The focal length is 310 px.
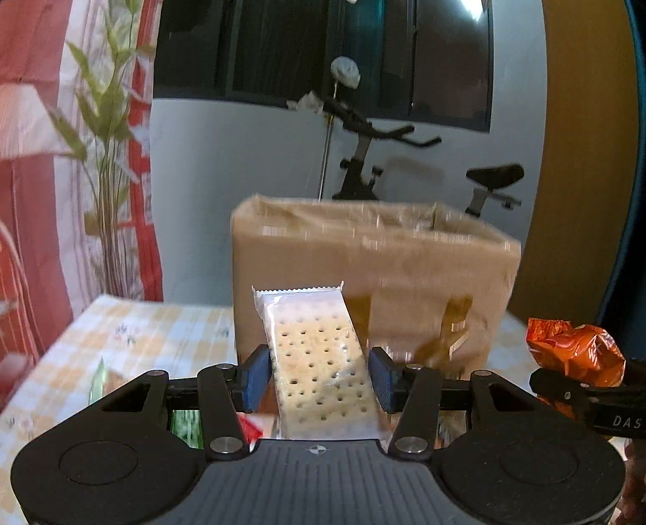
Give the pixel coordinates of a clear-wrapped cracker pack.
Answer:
[317,355]

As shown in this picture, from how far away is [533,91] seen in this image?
38.98 inches

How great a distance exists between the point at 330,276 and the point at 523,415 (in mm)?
209

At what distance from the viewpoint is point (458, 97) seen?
130.1 centimetres

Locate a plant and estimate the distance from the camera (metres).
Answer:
[103,162], 0.524 metres

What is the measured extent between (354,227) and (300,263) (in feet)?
0.174

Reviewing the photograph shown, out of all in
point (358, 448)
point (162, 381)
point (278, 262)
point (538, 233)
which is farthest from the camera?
point (538, 233)

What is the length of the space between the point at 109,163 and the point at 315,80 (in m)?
1.485

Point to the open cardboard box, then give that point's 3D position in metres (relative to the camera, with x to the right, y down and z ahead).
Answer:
(367, 262), at (0.038, 0.000, 0.262)

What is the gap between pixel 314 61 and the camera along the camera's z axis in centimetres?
161.7

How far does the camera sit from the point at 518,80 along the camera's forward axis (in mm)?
1025

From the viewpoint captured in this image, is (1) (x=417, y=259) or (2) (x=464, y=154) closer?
(1) (x=417, y=259)

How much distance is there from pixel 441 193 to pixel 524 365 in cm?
113.3

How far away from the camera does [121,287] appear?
64.8 centimetres

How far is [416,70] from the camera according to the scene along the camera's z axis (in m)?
1.428

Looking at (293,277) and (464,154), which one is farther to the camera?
(464,154)

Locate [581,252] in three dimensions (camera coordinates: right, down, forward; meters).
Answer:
(0.669, -0.038, 0.608)

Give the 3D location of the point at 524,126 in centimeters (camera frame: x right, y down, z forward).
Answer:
(87.7, -60.5, 107.0)

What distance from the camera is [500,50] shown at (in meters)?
1.028

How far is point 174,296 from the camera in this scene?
1210 mm
